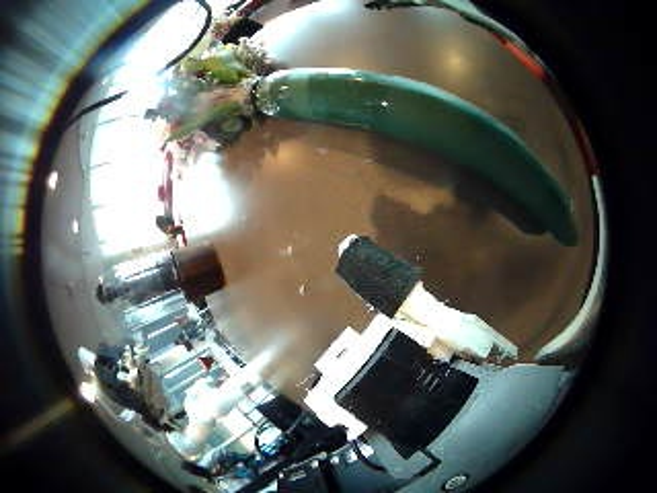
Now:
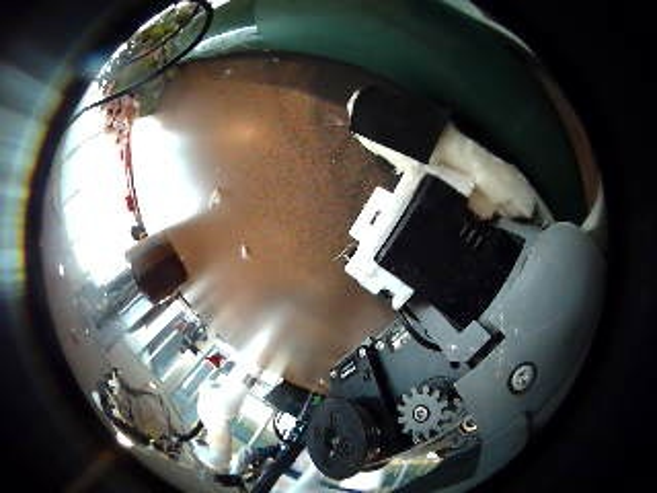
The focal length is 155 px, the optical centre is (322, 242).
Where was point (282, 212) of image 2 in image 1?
[340, 279]
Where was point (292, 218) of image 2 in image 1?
[346, 283]
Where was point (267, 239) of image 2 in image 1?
[326, 289]
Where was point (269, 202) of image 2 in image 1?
[334, 271]
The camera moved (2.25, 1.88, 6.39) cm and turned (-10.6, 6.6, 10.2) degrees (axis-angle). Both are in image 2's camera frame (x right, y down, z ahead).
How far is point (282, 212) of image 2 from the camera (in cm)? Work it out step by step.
Match in image 1: (340, 279)
Lens distortion: small
Corrected for the turn = (340, 279) rotated by (10.6, -6.6, -10.2) degrees = (325, 248)
Disparity in x = 325 - 282 = 43 px
Pixels from centre = 325 - 322 = 3 px
Depth = (focal length × move right - pixels from centre × move ahead) / disparity = (155 × 2.25 - 3 × 6.39) / 43 = (348.75 - 19.17) / 43 = 329.58 / 43 = 7.7 cm
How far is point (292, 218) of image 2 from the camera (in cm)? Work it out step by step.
Match in image 1: (346, 283)
Lens distortion: small
Corrected for the turn = (346, 283) rotated by (10.6, -6.6, -10.2) degrees = (332, 250)
Disparity in x = 332 - 292 = 40 px
Pixels from centre = 332 - 322 = 10 px
Depth = (focal length × move right - pixels from centre × move ahead) / disparity = (155 × 2.25 - 10 × 6.39) / 40 = (348.75 - 63.9) / 40 = 284.85 / 40 = 7.1 cm
